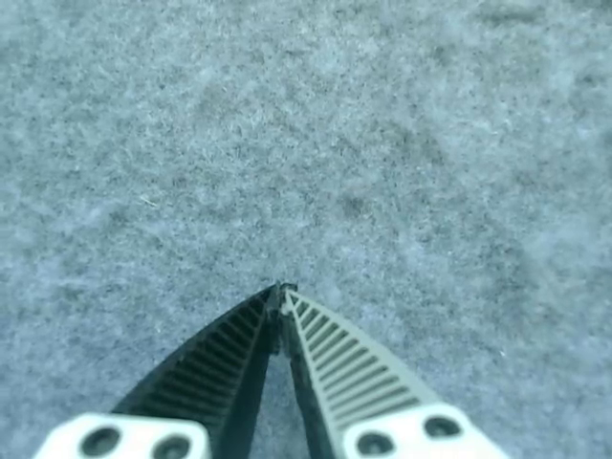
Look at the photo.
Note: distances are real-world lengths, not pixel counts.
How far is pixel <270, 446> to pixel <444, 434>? around 75 mm
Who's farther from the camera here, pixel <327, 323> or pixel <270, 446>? pixel <270, 446>
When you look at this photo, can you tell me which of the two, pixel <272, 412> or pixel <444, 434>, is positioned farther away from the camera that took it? pixel <272, 412>
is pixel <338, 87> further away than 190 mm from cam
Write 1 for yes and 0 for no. 0
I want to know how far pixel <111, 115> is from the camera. around 148 mm
